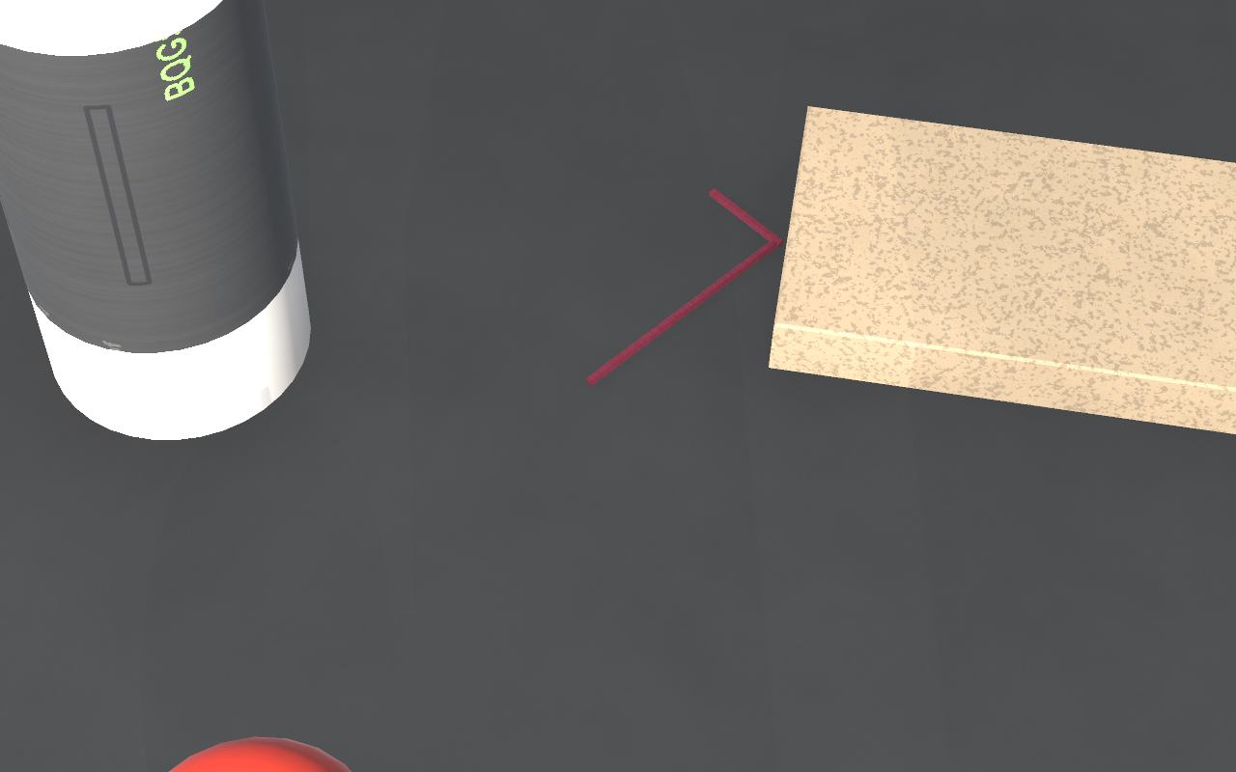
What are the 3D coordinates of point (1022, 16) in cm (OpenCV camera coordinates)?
(13.6, -12.4, 72.3)

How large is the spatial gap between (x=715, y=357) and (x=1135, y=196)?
0.137m

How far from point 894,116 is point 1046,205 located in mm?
72

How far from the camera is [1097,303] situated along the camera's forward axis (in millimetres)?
621

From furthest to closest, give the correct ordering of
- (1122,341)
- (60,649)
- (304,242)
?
(304,242) → (1122,341) → (60,649)

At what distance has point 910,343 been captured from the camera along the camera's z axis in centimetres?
61.1

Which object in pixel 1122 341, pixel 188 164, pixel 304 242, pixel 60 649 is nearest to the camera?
pixel 188 164

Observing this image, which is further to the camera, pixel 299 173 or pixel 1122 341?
pixel 299 173

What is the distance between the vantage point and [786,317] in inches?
24.22

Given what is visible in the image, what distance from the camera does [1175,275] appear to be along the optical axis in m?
0.628

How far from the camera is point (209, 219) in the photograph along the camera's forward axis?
1.792 ft

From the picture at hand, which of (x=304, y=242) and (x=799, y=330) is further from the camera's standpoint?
(x=304, y=242)

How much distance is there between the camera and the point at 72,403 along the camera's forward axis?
2.022ft

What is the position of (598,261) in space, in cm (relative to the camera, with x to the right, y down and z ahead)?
(-0.6, -3.8, 65.4)

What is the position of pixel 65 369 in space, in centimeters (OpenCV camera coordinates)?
(-15.5, -0.5, 60.1)

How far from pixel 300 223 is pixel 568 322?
0.091m

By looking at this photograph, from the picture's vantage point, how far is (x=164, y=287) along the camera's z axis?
55.8cm

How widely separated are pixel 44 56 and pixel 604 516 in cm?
20.0

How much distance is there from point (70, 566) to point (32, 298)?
7.4 cm

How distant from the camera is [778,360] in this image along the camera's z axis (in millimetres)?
626

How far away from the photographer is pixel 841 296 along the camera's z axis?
0.620 m

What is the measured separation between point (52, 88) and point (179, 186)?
4.4cm
